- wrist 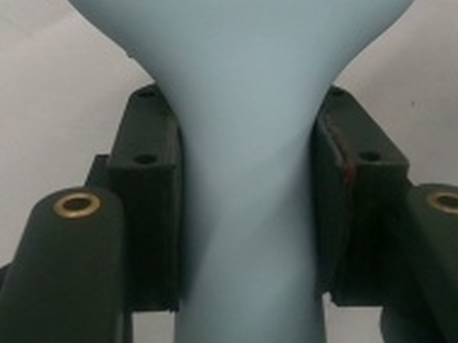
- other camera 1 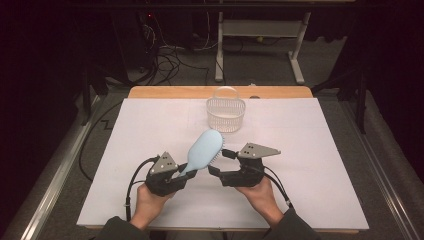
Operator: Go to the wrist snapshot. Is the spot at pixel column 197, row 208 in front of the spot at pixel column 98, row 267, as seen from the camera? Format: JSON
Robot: {"value": false}
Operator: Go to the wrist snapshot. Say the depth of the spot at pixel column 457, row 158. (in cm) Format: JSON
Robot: {"value_cm": 22.0}
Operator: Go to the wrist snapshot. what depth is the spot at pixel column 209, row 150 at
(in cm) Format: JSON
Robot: {"value_cm": 9.3}
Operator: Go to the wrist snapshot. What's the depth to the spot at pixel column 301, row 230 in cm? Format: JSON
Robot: {"value_cm": 9.4}
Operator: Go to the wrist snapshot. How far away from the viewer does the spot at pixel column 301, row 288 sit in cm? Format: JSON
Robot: {"value_cm": 9.2}
